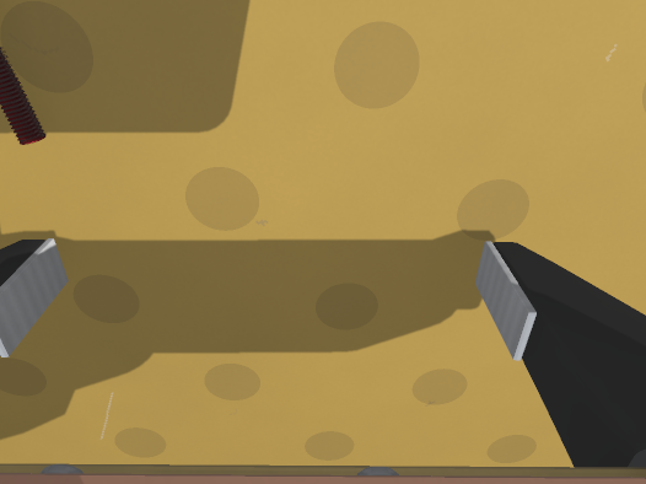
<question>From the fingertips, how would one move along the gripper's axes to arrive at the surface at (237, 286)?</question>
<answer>The move is 1.0 cm left, 1.2 cm down and 0.5 cm forward.</answer>
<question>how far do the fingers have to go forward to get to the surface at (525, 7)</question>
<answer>The surface at (525, 7): 0.6 cm.</answer>
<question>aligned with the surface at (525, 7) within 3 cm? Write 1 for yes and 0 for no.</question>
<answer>0</answer>
